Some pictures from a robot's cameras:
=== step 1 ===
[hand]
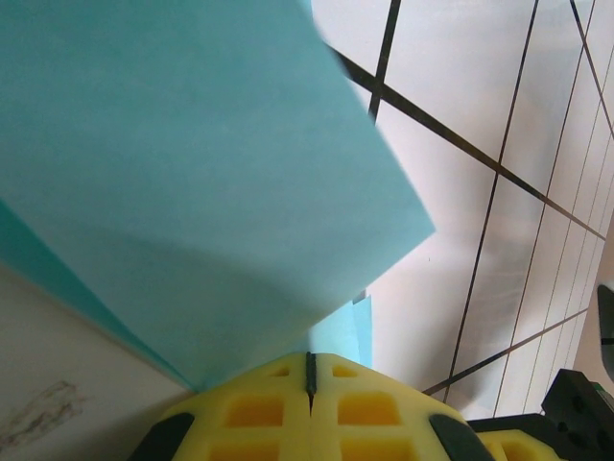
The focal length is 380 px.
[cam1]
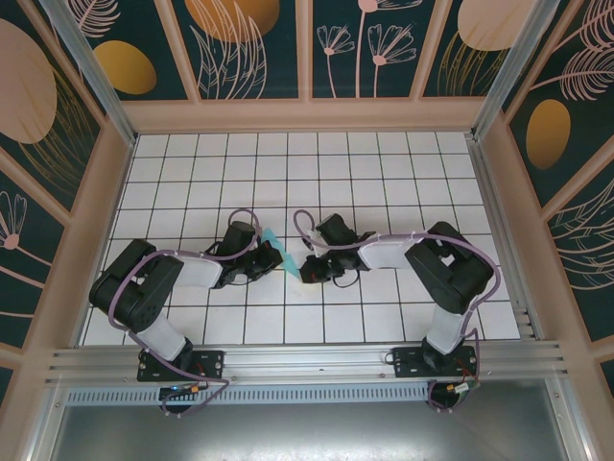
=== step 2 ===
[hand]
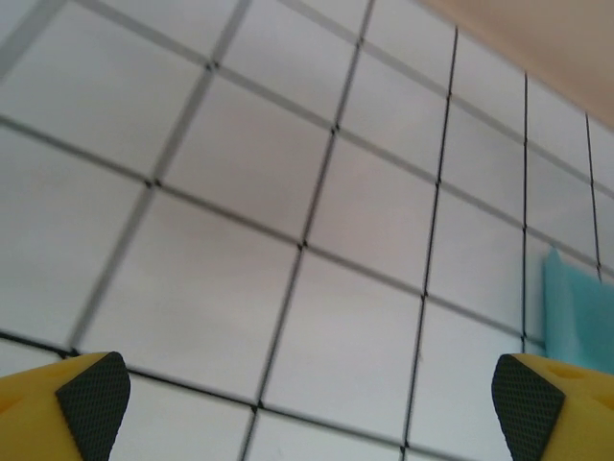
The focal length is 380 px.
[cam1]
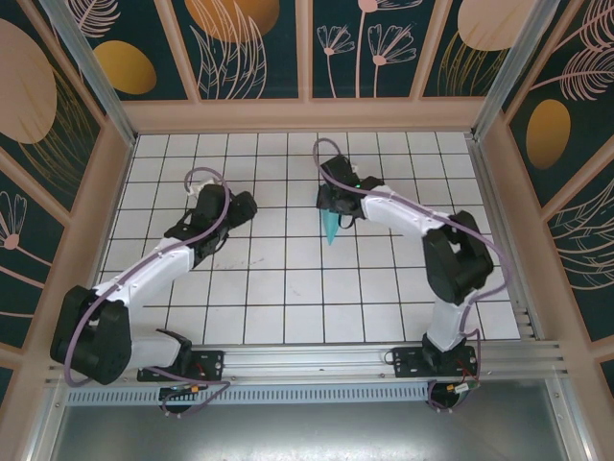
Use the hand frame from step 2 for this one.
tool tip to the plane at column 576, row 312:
0.323m.
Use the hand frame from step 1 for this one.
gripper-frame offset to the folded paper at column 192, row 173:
Left: 0.020m, then up: 0.053m, then back: 0.007m.
